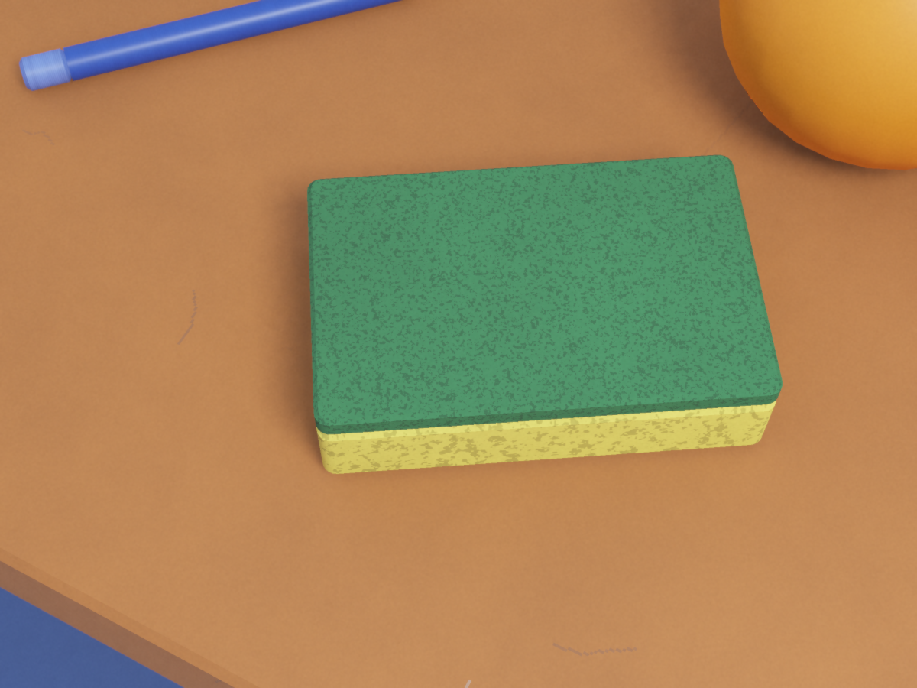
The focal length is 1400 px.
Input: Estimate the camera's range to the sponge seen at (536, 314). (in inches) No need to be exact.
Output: roughly 12 inches
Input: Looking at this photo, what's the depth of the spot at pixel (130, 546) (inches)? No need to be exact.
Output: roughly 12 inches
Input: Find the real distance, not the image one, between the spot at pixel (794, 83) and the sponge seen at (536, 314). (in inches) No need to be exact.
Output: roughly 3 inches
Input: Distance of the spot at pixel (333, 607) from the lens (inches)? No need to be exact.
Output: roughly 11 inches
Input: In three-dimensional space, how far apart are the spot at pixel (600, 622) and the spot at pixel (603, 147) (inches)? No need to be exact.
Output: roughly 5 inches
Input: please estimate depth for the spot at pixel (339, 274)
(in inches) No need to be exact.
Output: roughly 12 inches
